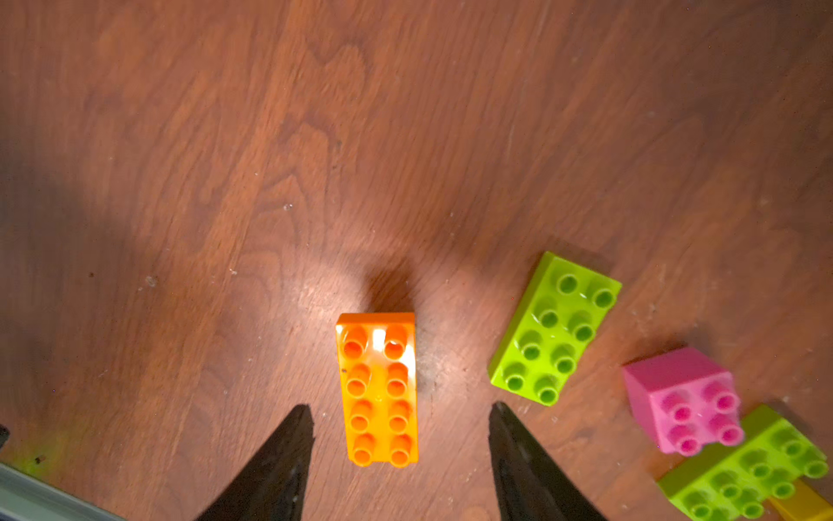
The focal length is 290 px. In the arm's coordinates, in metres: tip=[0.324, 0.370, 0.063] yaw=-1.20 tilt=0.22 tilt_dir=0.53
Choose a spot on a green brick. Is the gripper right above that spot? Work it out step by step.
Green brick: at (555, 329)
Going straight down, the gripper lands at: (408, 380)
Gap right in the image ≈ 0.065 m
Gap up in the image ≈ 0.012 m
Image right, in the arm's axes = (cos(yaw), sin(yaw)) = (cos(-1.20), sin(-1.20)) = (0.362, -0.932)
Image up, in the arm's axes = (-sin(yaw), cos(yaw)) = (0.932, 0.362)
Move = gap right * image right + gap up * image up = 0.065 * (0.362, -0.932) + 0.012 * (0.932, 0.362) = (0.035, -0.056) m
New position = tip + move = (0.324, 0.370) + (0.035, -0.056) = (0.359, 0.314) m
Distance to move = sqrt(0.035^2 + (-0.056)^2) = 0.066 m
Lined up (within 0.02 m)? 0.066 >= 0.02, so no
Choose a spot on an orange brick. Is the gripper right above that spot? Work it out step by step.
Orange brick: at (378, 388)
Going straight down, the gripper lands at: (408, 380)
Gap right in the image ≈ -0.012 m
Gap up in the image ≈ -0.005 m
Image right, in the arm's axes = (cos(yaw), sin(yaw)) = (cos(-1.20), sin(-1.20)) = (0.362, -0.932)
Image up, in the arm's axes = (-sin(yaw), cos(yaw)) = (0.932, 0.362)
Move = gap right * image right + gap up * image up = -0.012 * (0.362, -0.932) + (-0.005) * (0.932, 0.362) = (-0.009, 0.009) m
New position = tip + move = (0.324, 0.370) + (-0.009, 0.009) = (0.315, 0.379) m
Distance to move = sqrt((-0.009)^2 + 0.009^2) = 0.013 m
Lined up (within 0.02 m)? 0.013 < 0.02, so yes
